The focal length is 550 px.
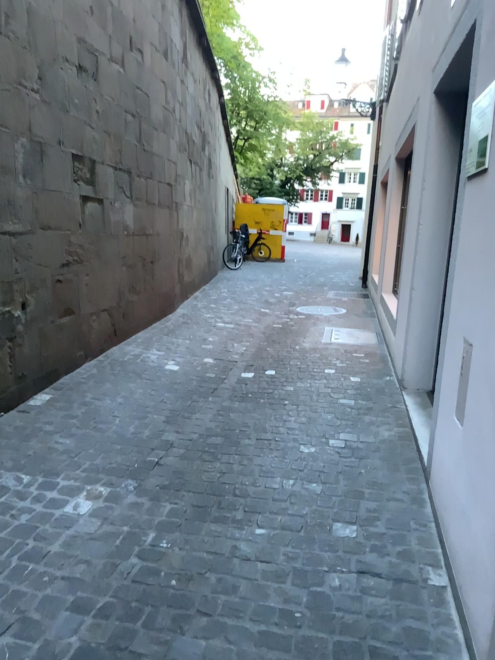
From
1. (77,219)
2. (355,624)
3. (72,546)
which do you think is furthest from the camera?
(77,219)

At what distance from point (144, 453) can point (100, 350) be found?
198cm

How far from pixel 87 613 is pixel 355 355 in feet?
11.7

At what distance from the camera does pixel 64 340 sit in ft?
13.4

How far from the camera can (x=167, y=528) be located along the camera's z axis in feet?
7.46

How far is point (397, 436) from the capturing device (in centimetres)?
321

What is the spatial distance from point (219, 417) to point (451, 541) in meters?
1.82

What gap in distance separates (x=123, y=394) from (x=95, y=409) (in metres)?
0.33

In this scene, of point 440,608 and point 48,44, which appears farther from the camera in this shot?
point 48,44

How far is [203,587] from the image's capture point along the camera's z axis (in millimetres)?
1919

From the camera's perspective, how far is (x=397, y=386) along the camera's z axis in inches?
162

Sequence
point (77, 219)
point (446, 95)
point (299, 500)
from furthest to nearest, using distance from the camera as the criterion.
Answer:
point (77, 219), point (446, 95), point (299, 500)

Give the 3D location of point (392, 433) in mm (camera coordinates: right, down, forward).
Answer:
(863, 656, 3250)

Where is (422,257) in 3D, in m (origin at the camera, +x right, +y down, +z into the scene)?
(1.20, -0.44, 3.71)

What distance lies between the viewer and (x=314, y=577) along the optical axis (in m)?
1.98

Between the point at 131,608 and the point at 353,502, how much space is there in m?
1.09

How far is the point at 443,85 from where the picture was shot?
2.77 meters

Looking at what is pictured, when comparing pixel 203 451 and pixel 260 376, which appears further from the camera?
pixel 260 376

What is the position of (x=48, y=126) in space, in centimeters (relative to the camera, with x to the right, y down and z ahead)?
(-135, -135, 375)

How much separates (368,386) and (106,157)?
294 cm

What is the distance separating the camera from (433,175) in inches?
131

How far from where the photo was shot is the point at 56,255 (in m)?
3.92

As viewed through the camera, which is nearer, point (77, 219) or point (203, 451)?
point (203, 451)
